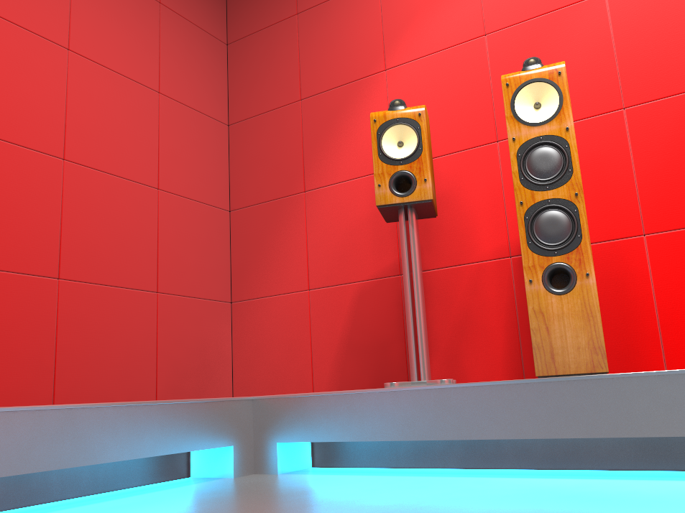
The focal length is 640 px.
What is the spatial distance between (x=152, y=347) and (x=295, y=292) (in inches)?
28.3

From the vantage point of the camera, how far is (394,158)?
2.29m

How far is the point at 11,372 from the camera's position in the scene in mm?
2299

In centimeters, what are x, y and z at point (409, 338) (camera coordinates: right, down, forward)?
(23, 28, 220)

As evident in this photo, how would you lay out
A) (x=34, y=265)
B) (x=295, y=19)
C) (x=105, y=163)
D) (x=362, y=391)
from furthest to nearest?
(x=295, y=19) → (x=105, y=163) → (x=34, y=265) → (x=362, y=391)

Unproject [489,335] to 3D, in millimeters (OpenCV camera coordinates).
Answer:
(595, 321, 2571)

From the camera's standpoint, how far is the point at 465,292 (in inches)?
105

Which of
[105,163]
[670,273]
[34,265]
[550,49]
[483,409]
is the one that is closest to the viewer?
[483,409]

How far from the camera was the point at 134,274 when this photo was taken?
2838mm

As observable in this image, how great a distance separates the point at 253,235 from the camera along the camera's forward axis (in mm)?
3339

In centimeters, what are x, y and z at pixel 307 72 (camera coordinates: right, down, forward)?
(-18, -95, 331)

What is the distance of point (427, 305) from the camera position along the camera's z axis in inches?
108

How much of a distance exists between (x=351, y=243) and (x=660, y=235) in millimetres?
1316

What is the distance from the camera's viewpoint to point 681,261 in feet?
7.35

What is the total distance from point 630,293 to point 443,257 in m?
0.75

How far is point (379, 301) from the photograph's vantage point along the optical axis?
2869mm

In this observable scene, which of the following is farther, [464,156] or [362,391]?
[464,156]

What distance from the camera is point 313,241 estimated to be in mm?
3125

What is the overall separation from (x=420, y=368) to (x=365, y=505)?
0.82m

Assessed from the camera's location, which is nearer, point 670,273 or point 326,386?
point 670,273

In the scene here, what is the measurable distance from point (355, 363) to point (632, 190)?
4.45ft

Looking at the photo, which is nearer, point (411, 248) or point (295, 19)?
point (411, 248)

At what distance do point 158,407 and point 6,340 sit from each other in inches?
33.2
